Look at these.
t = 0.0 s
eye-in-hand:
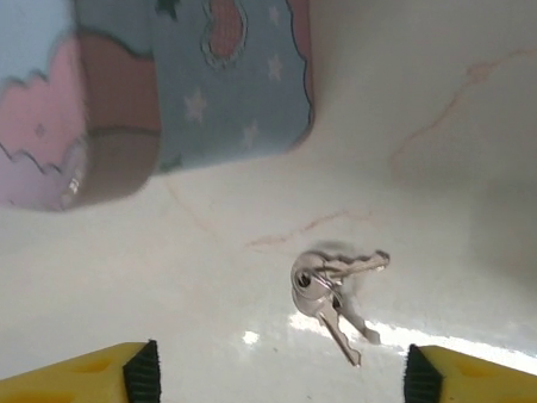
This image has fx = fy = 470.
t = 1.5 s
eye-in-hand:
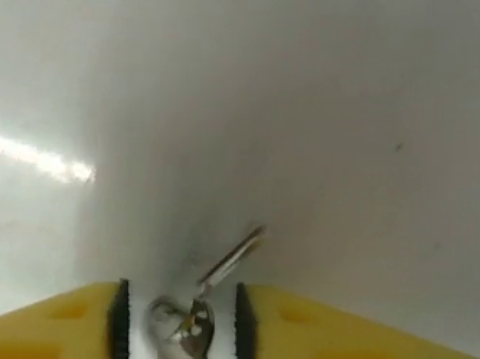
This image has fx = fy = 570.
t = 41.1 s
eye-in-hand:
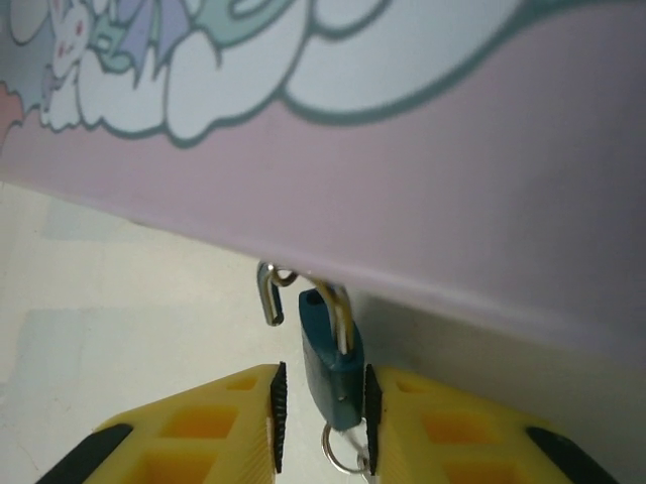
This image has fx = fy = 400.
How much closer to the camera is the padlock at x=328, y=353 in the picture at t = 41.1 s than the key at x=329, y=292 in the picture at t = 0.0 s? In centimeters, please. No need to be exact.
5 centimeters
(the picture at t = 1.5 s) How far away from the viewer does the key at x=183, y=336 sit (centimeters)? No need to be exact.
10 centimeters
